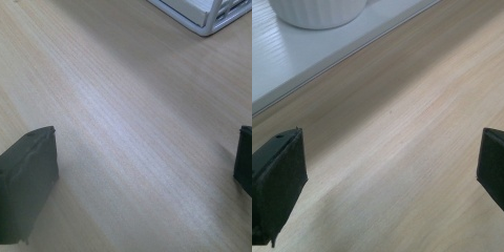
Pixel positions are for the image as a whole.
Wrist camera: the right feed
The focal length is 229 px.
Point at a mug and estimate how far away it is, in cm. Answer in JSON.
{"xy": [316, 10], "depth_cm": 16.2}
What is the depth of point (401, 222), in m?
0.127
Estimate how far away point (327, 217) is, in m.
0.127
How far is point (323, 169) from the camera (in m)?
0.141
